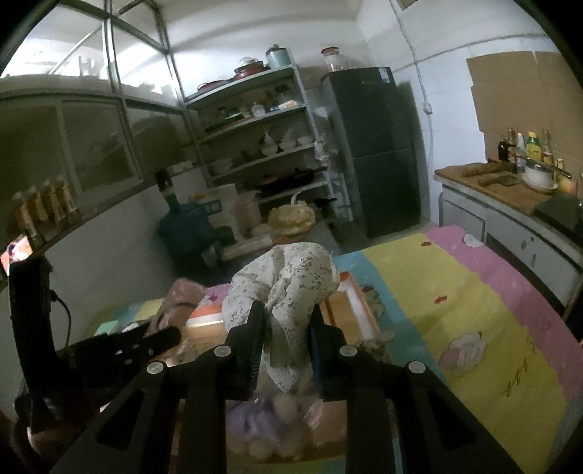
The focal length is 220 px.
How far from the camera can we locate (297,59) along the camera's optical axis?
1607 millimetres

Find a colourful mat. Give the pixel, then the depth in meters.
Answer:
(456,309), 0.207 meters

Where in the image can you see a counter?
(510, 208)

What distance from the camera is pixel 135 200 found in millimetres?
839

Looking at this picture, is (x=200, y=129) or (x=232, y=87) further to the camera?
(x=200, y=129)

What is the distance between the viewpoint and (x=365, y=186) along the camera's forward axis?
1.702 metres

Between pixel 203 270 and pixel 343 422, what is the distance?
98.8 cm

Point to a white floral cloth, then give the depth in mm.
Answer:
(287, 287), 114 mm

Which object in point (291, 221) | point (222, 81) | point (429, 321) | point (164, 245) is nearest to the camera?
point (429, 321)

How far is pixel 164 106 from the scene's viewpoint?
133.9cm

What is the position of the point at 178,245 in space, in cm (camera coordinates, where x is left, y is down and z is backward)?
(51.0, -1.6, -97.8)

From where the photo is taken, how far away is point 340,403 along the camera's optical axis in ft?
0.414

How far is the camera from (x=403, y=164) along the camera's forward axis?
164.2 cm

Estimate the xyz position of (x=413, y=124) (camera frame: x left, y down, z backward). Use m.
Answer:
(-1.131, -1.119, -1.549)

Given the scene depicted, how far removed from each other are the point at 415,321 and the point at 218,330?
0.272 metres

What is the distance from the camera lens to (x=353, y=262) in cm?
36.9

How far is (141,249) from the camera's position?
824 mm

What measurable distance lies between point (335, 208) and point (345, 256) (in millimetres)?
1865

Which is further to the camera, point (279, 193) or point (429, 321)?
point (279, 193)

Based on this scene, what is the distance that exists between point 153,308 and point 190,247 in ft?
1.918
